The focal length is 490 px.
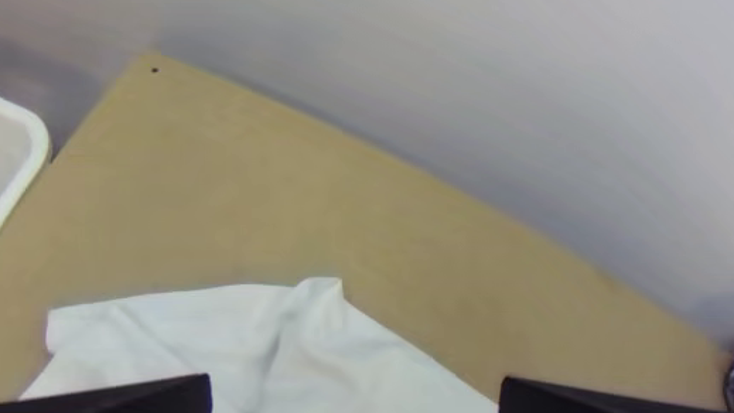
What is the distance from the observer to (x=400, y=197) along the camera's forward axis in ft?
1.60

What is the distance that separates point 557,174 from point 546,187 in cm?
2.4

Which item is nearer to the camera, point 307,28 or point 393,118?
point 307,28

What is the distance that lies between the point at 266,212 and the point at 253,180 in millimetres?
34

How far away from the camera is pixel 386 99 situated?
1.727 feet

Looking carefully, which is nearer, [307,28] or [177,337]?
[177,337]

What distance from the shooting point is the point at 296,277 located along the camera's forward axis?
385 mm

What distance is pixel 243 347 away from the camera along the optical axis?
13.13 inches

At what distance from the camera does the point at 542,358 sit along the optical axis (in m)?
0.45

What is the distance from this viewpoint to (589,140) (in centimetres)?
50.9

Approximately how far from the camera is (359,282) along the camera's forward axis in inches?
16.10

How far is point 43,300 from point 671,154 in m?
0.63

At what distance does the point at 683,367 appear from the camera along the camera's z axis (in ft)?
1.82

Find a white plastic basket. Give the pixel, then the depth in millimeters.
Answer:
(13, 135), 367 millimeters

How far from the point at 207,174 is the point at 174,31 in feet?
0.68

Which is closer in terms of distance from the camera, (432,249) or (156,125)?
(156,125)

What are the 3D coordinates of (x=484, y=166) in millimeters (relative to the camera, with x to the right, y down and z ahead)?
(139, -50, 569)

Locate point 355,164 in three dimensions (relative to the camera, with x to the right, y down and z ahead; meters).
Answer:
(-0.011, -0.042, 0.485)
